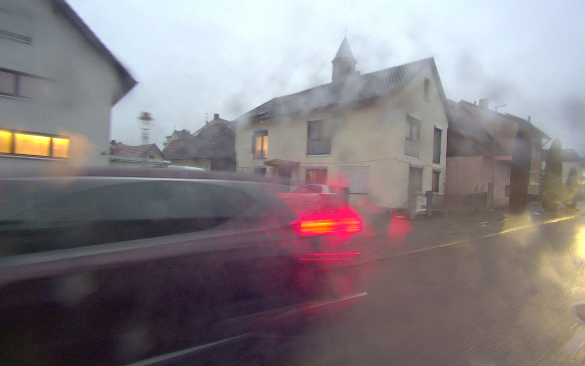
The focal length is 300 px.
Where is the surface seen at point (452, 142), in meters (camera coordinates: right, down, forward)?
(11.14, -2.88, 21.16)

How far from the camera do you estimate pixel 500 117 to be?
2507 centimetres

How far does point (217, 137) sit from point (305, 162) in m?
13.4

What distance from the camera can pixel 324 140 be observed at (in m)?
18.2

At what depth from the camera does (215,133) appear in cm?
3028

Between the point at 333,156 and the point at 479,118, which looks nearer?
the point at 333,156

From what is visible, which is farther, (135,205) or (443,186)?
(443,186)

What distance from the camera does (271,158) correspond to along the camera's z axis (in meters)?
20.4

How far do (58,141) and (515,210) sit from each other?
2353 cm

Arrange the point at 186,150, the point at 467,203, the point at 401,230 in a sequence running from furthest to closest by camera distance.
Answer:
the point at 186,150 → the point at 467,203 → the point at 401,230

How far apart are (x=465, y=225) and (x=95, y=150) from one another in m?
18.8

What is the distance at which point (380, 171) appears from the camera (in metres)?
15.8

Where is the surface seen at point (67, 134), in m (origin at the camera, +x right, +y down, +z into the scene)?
(-12.20, -2.60, 16.11)

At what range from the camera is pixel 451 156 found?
69.0 feet

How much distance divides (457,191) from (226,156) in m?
19.4

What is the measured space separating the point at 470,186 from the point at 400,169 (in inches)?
283

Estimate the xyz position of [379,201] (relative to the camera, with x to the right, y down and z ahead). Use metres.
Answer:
(4.46, 0.84, 15.81)

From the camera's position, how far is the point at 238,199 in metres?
2.38

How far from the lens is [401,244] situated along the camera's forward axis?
8002mm

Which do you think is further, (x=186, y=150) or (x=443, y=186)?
(x=186, y=150)

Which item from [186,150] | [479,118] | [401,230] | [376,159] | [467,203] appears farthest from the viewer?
[186,150]

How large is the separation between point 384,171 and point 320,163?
4.02 m

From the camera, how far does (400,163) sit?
16.2 metres
